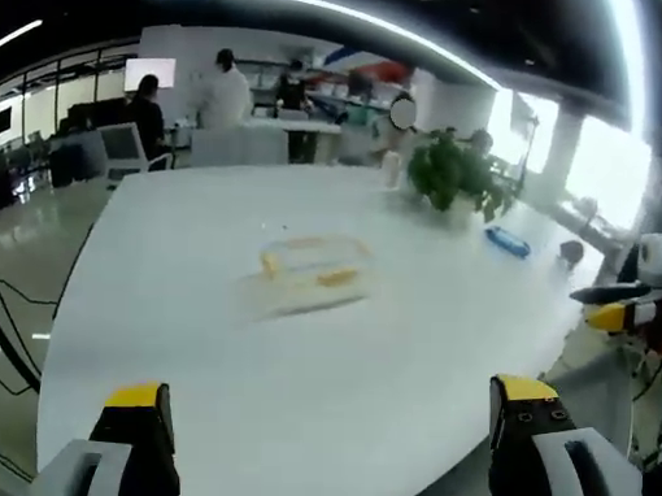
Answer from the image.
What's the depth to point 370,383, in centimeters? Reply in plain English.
The distance from the camera to point 370,383 is 32.4cm.
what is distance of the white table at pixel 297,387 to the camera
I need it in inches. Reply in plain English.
The white table at pixel 297,387 is at a depth of 12.0in.
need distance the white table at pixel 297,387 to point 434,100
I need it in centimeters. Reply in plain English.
The white table at pixel 297,387 and point 434,100 sit about 688.8cm from each other.
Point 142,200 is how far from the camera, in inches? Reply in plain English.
From the viewpoint of this photo, point 142,200 is 27.3in away.
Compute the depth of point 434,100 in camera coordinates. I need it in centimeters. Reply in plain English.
In this image, the depth of point 434,100 is roughly 555.9cm.
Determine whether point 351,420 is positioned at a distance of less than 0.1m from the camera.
No.
